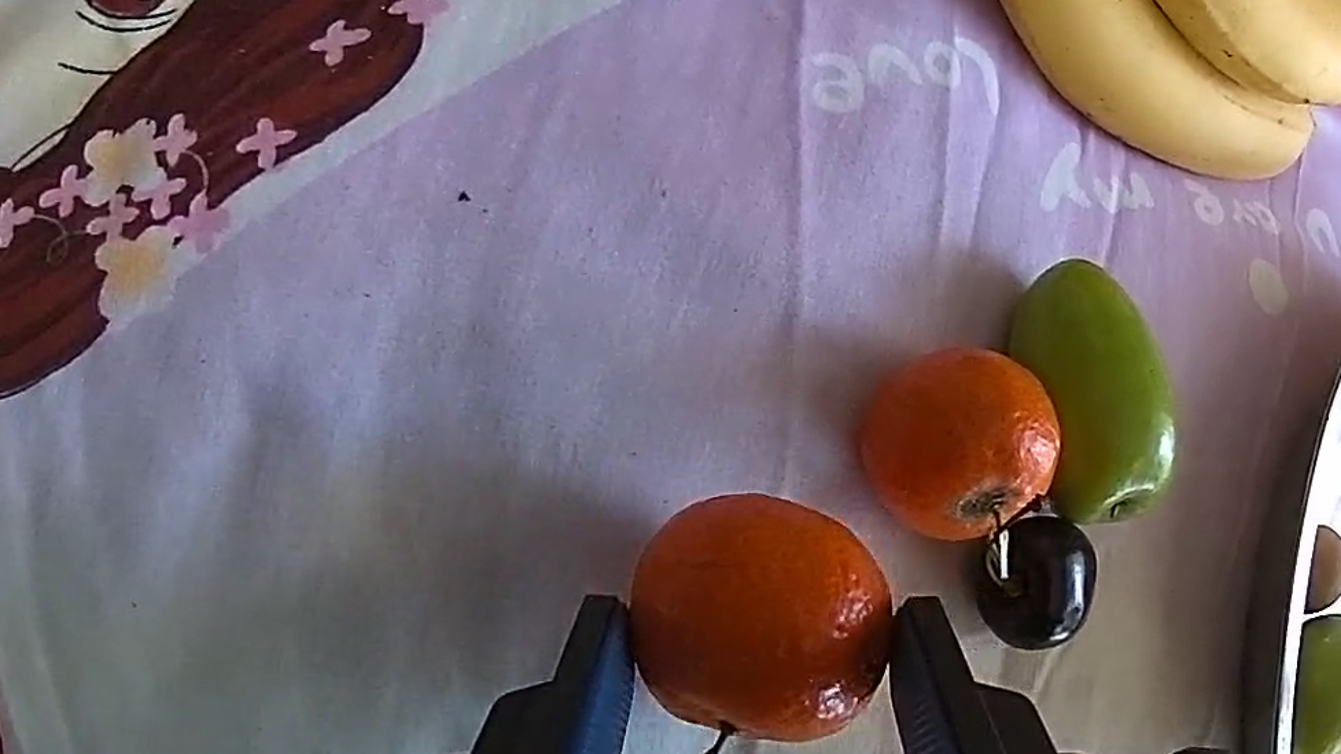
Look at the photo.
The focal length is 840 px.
Estimate how far the tangerine at column 960, row 437 lies from the green fruit at column 1082, row 333 in the physical scene. In centimeters, please. Format: JSON -> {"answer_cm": 4.3}
Does the tangerine at column 960, row 437 measure less than 8 centimetres from side to side? Format: JSON -> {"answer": true}
How far does the green fruit at column 1082, row 333 lie from the point of view of this shot in centimeters? Format: JSON -> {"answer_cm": 16.6}
